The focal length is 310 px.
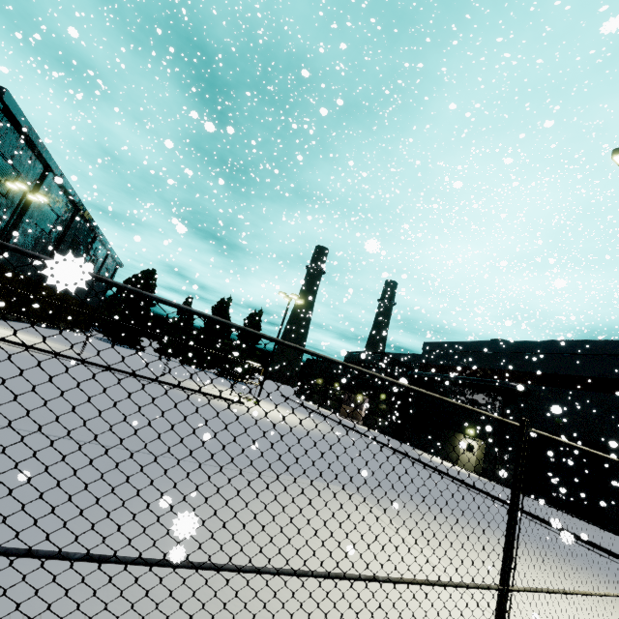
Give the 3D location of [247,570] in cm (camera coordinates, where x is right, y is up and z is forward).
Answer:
(-44, -182, 217)

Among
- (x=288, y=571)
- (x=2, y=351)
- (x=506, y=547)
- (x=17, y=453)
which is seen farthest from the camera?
(x=2, y=351)

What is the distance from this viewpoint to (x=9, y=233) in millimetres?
28766

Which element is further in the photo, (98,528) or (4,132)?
(4,132)

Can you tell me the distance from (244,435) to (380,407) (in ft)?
88.5

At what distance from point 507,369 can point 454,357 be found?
5.74 meters

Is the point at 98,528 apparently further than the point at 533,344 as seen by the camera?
No

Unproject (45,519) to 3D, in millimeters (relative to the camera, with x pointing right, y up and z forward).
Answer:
(-3413, -2724, 4008)

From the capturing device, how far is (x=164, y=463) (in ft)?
23.2

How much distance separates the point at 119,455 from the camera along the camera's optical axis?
6.79m

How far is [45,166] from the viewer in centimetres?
2988

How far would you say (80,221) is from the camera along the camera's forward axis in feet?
139

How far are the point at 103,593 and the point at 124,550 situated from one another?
733mm

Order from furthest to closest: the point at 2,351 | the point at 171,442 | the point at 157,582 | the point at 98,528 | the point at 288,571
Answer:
the point at 2,351 → the point at 171,442 → the point at 98,528 → the point at 157,582 → the point at 288,571

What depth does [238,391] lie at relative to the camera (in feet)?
111

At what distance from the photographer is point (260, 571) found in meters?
2.20

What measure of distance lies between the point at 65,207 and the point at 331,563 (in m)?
46.6

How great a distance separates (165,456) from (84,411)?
464 cm

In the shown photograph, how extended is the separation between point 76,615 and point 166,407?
12.7m

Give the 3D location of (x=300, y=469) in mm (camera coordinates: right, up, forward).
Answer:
(-328, -5717, 11055)

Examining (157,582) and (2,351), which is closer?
(157,582)

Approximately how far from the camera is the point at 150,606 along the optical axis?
319cm

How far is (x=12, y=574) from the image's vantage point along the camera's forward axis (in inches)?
121
